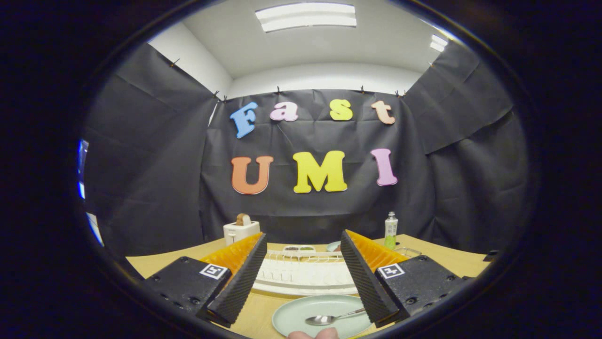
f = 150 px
How far from the camera would you say the white dish rack at (305, 273) is? Reply in plain English. Answer: The photo places the white dish rack at (305, 273) at a depth of 387mm.
In terms of distance from the camera, does the white toaster at (241, 230) exceed point (318, 194)? (yes/no) Answer: No
Need depth of the small bottle at (391, 230) from the camera. Reply in plain English. Answer: The distance between the lens and the small bottle at (391, 230) is 548mm.
